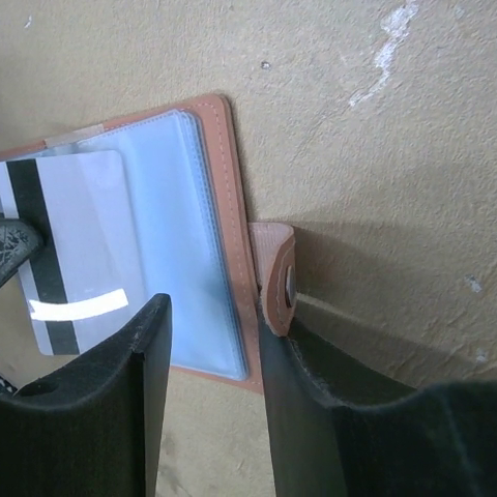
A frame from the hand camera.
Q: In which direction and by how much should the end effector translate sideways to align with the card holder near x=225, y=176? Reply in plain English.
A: Maybe 0.4 centimetres to the right.
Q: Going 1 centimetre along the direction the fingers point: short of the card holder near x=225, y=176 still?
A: Yes.
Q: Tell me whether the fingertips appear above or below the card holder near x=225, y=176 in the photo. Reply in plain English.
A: The fingertips appear below the card holder near x=225, y=176 in the photo.
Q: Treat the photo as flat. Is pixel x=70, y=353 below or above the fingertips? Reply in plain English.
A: Pixel x=70, y=353 appears below the fingertips in the photo.
